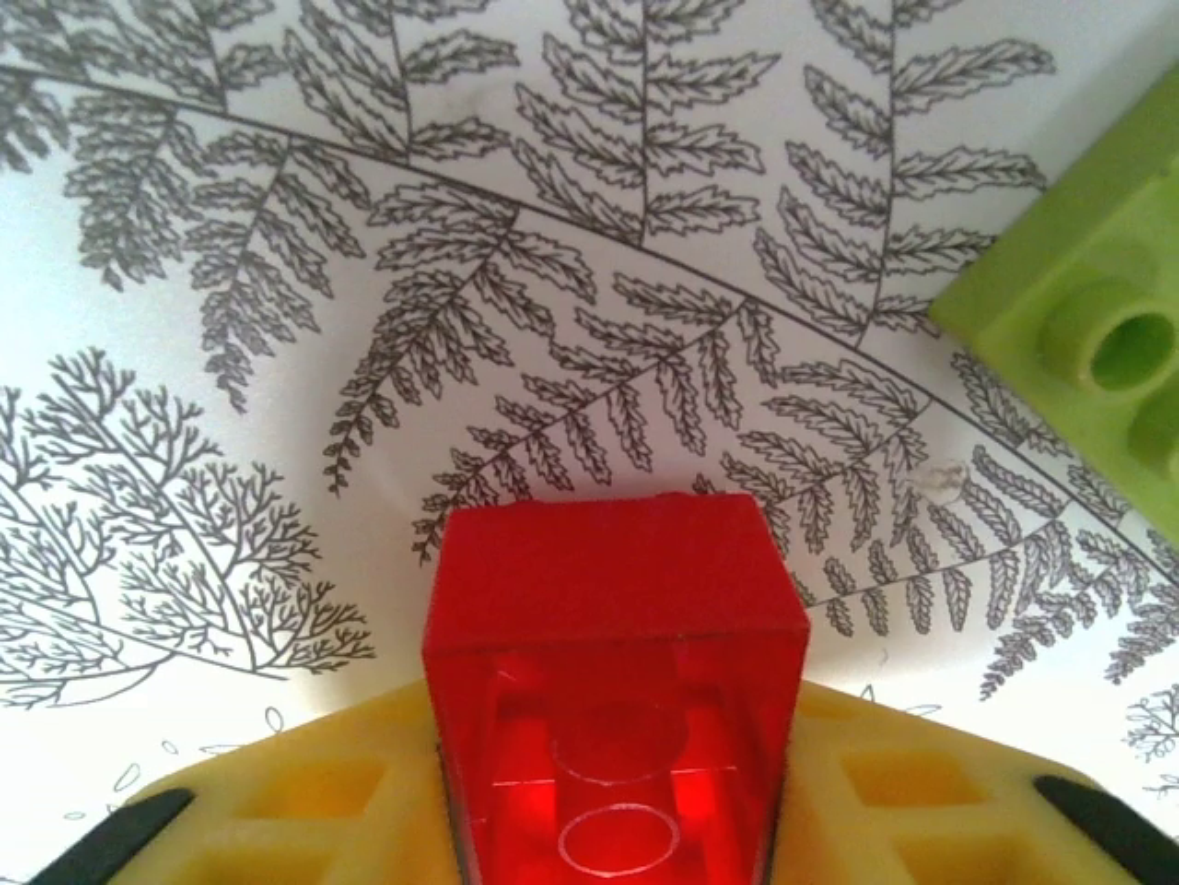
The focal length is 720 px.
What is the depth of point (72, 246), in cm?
6.2
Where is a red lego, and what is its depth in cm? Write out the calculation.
Position in the image: (616, 644)
Opposite edges: (430, 689), (796, 689)
Apparent span = 796 - 430 = 366 px
Actual span ≈ 3.3 cm
Depth = focal length * actual span / apparent span = 720 * 3.3 / 366 = 6.5 cm
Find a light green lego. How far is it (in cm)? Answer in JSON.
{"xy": [1065, 305], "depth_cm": 6.1}
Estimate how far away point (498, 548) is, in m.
0.07
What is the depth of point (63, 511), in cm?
7.5
